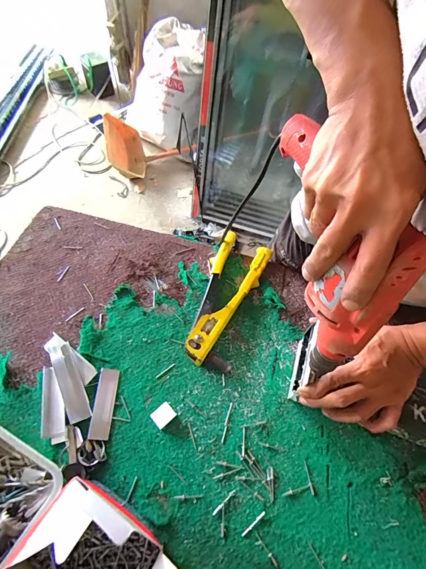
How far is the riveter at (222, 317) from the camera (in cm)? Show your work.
Edge pixels: (235, 237), (185, 349)
Real size ≈ 20.5 cm
Apparent size = sqrt((235 - 185)^2 + (349 - 237)^2) = 123 px
Focal length ≈ 330 px
Depth = focal length * real size / apparent size = 330 * 20.5 / 123 = 55.0 cm
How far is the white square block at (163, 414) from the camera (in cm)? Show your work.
Edge pixels: (154, 423), (172, 407)
Real size ≈ 3.4 cm
Apparent size = sqrt((172 - 154)^2 + (423 - 407)^2) = 24 px
Depth = focal length * real size / apparent size = 330 * 3.4 / 24 = 46.8 cm
